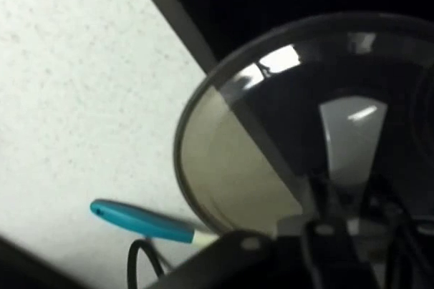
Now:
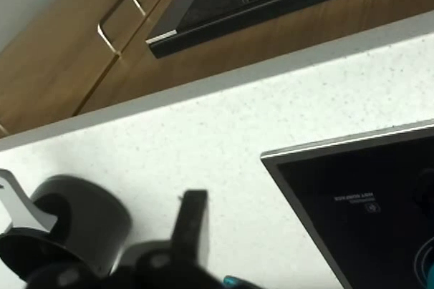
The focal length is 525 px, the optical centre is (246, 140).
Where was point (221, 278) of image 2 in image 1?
[90, 208]
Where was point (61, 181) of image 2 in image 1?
out of view
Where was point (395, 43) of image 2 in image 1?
out of view
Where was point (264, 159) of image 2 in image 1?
out of view
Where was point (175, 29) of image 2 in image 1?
out of view
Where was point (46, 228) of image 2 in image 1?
out of view
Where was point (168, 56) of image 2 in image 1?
out of view
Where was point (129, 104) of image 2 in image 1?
out of view
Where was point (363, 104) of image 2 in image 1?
out of view
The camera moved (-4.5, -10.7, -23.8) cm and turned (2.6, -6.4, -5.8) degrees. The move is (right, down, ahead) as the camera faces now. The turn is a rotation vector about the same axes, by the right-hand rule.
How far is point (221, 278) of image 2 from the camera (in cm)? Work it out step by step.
Same point in image 1: (90, 208)
Lens distortion: small
With the camera's turn undone = (90, 208) rotated by (-2.6, 6.4, 5.8) degrees = (144, 217)
Parallax in x = 144 - 221 = -77 px
Pixels from centre = 144 - 246 = -102 px
Depth = (focal length * move right - pixels from centre * move ahead) / parallax = (525 * (-4.5) - (-102) * (-23.8)) / (-77) = (-2362.5 - 2427.6) / (-77) = -4790.1 / (-77) = 62.2 cm
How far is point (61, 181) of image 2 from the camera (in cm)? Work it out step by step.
Same point in image 1: out of view, so can't triangulate
Depth ≈ 53.9 cm
